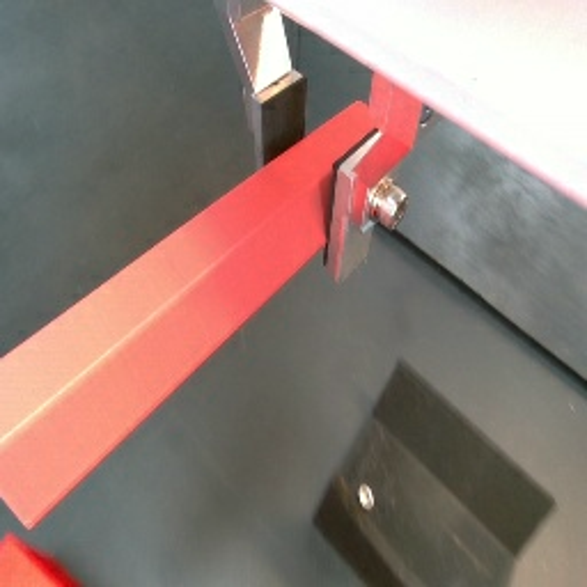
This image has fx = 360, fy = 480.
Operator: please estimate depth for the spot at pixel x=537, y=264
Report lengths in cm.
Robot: About 33 cm.
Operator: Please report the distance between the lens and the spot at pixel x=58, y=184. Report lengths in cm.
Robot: Close to 28 cm.
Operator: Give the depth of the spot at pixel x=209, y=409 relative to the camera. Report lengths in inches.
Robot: Roughly 11 in from the viewpoint.
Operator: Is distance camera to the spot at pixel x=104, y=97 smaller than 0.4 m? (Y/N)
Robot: Y
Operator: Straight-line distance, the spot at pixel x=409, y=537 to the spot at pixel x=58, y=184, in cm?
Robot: Somewhere around 33 cm.
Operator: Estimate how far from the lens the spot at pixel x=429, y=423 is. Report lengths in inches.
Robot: Its depth is about 10 in.
